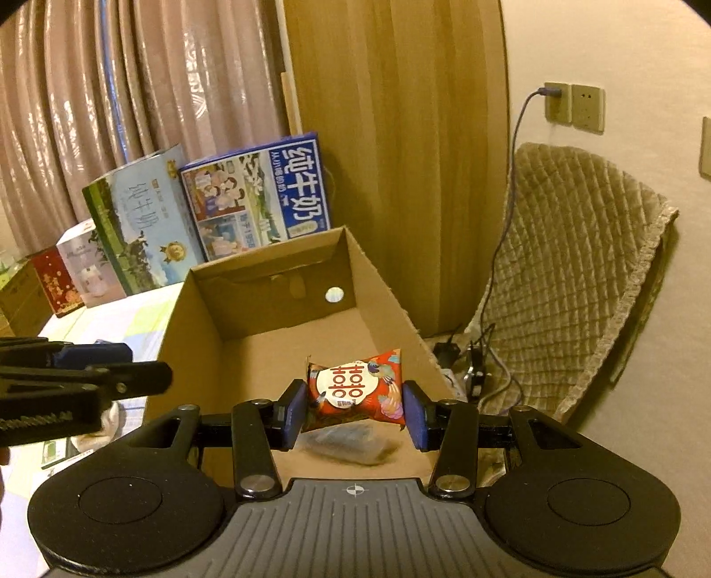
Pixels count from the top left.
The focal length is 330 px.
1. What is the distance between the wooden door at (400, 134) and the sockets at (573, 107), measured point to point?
37.9 centimeters.
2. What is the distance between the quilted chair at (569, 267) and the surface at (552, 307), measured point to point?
9.6 centimeters.
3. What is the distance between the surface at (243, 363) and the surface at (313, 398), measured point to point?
31.7 centimeters.
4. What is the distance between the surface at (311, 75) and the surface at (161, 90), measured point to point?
103.7 centimeters.
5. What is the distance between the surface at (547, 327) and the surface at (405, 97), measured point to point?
56.8 centimeters.
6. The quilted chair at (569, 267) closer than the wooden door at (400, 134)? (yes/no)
Yes.
